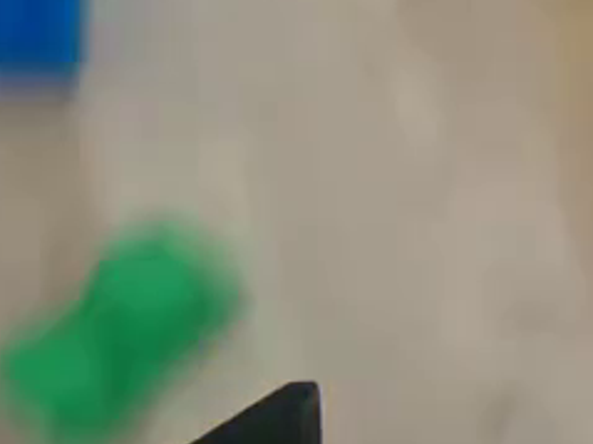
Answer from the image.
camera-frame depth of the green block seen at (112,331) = 8.4 in
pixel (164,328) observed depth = 8.5 in
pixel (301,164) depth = 10.1 in
